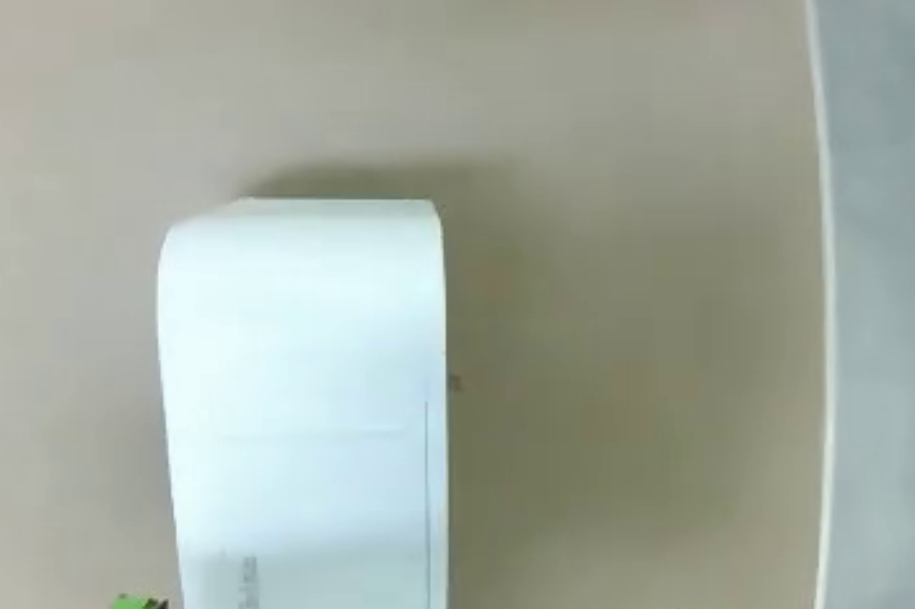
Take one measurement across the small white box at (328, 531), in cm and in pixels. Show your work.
Real size ≈ 4.5 cm
Edges: (177, 531), (447, 531)
Size in pixels = 447 − 177 = 270 px
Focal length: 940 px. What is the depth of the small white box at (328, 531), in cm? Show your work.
Depth = focal length × real size / size in pixels = 940 × 4.5 / 270 = 15.7 cm
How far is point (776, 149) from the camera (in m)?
0.205
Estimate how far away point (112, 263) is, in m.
0.217
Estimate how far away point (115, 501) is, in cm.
23.0
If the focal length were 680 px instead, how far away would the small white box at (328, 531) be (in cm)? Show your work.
Depth = focal length × real size / size in pixels = 680 × 4.5 / 270 = 11.3 cm
